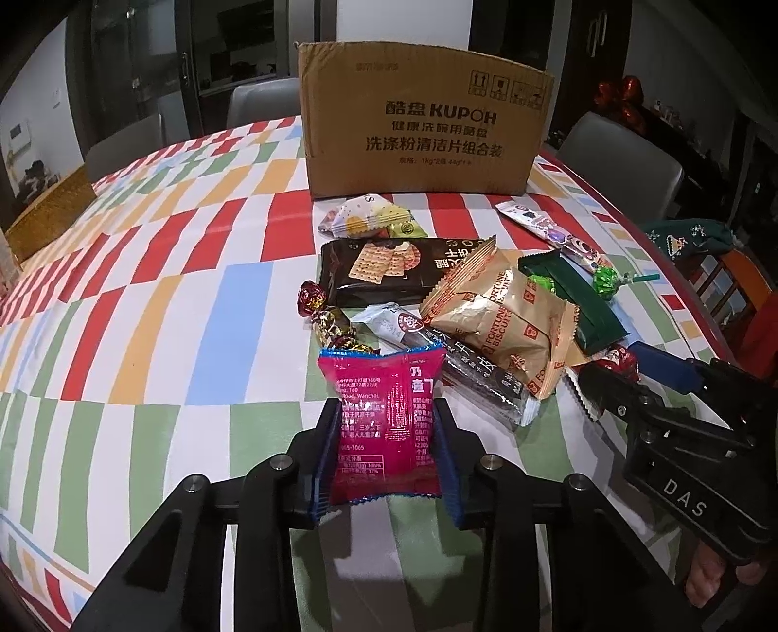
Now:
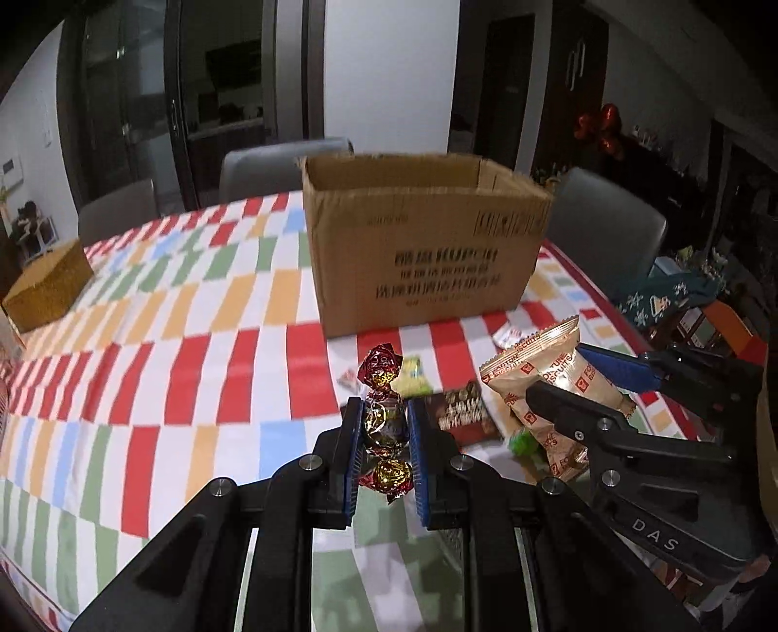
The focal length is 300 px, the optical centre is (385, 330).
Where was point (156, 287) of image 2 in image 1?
[153, 189]
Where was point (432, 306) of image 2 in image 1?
[428, 168]
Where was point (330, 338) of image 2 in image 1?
[318, 199]
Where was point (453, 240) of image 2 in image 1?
[447, 94]
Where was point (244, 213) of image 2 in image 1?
[249, 132]
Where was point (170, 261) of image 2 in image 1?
[171, 169]
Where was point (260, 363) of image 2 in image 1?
[240, 221]
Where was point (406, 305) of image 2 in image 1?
[400, 161]
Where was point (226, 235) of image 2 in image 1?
[229, 146]
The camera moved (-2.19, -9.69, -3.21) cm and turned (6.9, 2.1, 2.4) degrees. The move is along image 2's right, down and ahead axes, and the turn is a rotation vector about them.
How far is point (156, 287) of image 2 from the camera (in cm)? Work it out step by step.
Same point in image 1: (153, 189)
Lens distortion: too large to triangulate
Estimated depth ≈ 36.2 cm
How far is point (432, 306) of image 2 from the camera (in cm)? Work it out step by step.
Same point in image 1: (428, 168)
Lens distortion: too large to triangulate
Estimated depth ≈ 29.9 cm
